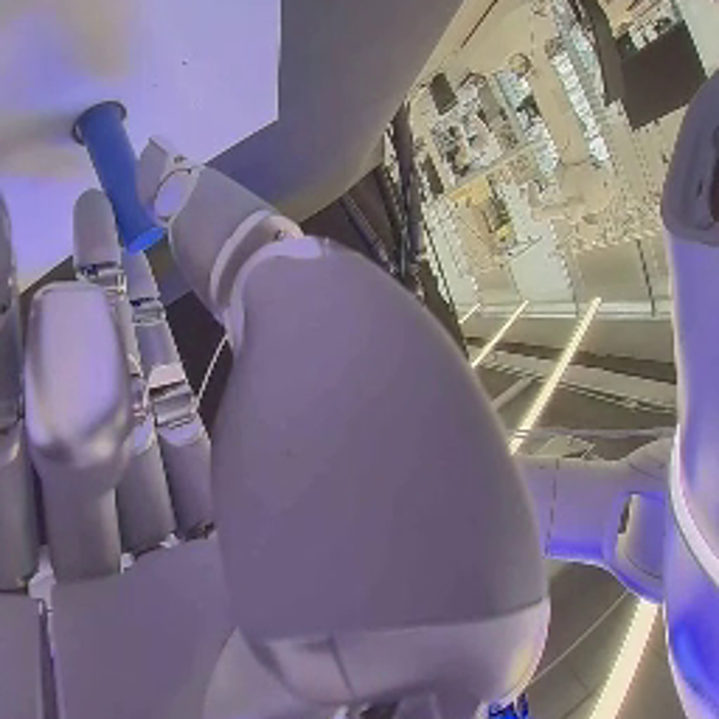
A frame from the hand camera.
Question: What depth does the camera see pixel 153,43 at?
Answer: 3.7 in.

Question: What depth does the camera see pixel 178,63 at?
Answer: 4.4 in.

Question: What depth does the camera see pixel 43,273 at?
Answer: 6.9 in.

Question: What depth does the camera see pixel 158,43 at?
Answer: 3.8 in.

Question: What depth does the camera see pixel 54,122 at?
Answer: 3.4 in.

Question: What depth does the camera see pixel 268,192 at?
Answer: 13.5 in.

